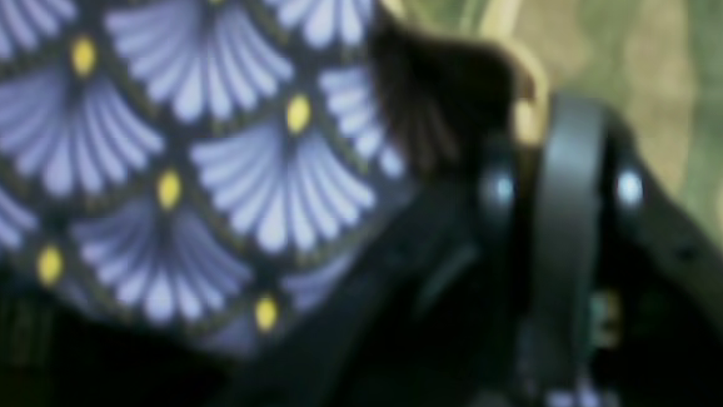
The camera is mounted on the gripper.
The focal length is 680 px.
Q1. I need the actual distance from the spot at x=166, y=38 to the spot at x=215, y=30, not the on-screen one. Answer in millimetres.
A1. 9 millimetres

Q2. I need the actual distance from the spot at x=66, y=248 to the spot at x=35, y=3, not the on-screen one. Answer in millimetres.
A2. 44 millimetres

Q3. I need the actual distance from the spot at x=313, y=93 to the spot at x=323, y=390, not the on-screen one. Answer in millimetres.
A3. 75 millimetres

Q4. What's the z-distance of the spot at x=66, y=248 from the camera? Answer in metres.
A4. 0.142 metres

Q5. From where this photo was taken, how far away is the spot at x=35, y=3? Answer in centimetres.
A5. 14.0 centimetres

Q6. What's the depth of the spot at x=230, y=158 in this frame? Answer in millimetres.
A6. 136 millimetres

